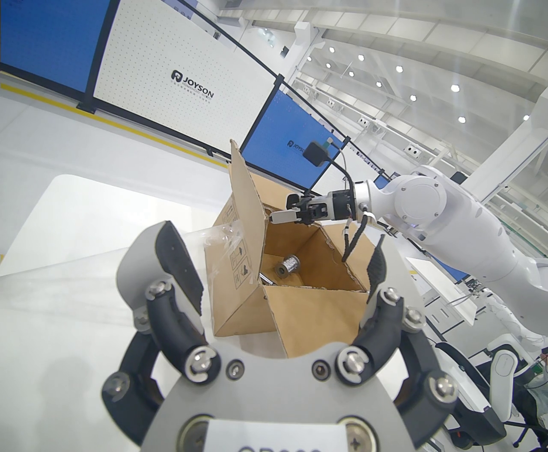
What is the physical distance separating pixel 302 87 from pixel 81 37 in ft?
21.04

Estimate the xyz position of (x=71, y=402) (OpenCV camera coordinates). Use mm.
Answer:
(-238, 202, 206)

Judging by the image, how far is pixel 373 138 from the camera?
6.17m

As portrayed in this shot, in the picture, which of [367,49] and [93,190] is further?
[367,49]

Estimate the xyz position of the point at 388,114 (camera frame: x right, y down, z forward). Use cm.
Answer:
(341.9, -346.6, 621.2)

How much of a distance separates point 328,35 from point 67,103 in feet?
24.63

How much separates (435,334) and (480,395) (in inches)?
42.79

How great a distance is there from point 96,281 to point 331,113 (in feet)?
24.10

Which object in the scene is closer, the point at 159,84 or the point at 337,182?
the point at 159,84

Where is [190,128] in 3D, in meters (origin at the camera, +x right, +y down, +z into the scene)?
(-0.922, -1.032, 2.111)

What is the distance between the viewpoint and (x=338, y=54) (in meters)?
6.17

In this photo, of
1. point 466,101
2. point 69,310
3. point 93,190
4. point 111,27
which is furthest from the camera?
point 466,101

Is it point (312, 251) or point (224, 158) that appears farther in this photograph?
point (224, 158)

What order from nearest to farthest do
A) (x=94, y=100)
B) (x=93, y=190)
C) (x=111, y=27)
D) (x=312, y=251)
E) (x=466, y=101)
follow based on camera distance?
(x=93, y=190) < (x=312, y=251) < (x=111, y=27) < (x=94, y=100) < (x=466, y=101)

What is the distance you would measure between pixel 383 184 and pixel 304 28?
17.264 feet

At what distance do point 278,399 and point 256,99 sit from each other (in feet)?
8.36

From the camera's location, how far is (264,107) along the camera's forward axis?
2.26 m

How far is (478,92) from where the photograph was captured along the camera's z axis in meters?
4.37

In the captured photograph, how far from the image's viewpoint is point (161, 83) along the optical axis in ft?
5.76

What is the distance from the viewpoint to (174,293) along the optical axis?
7.8 centimetres

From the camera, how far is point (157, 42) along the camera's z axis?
1.55 m

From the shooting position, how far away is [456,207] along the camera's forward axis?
294mm

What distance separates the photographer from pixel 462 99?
4.69 metres
